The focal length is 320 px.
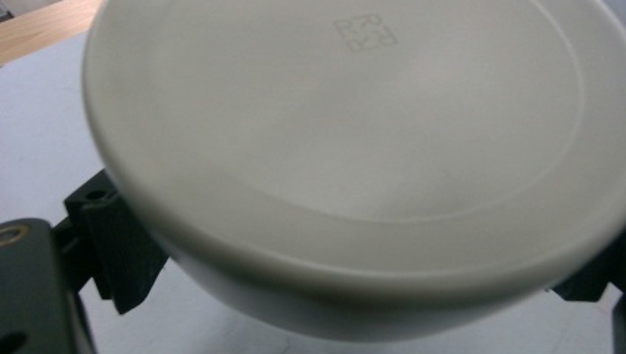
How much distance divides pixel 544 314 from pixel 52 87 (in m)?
0.349

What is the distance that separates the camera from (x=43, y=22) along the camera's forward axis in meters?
0.302

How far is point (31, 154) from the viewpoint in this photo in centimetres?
20.2

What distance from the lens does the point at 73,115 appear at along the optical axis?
221 millimetres

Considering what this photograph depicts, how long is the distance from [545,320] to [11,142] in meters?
0.333

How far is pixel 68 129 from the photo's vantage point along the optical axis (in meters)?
0.215

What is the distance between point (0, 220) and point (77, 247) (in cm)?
16.2

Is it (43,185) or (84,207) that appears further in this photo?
(43,185)

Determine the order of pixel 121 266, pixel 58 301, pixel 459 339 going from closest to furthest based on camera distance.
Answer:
pixel 58 301, pixel 121 266, pixel 459 339

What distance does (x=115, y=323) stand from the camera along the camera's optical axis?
156 millimetres

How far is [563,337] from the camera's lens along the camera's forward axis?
16.0 centimetres

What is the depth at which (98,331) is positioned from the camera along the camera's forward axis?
0.154m

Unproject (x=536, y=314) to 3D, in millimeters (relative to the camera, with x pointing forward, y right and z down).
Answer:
(165, 116, 72)

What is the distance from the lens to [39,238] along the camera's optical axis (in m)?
0.069

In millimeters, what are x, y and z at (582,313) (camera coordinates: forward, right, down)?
(166, 140, 71)

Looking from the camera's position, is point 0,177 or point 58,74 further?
point 58,74

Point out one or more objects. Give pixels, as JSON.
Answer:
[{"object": "bowl", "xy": [355, 148]}]

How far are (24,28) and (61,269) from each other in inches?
14.10
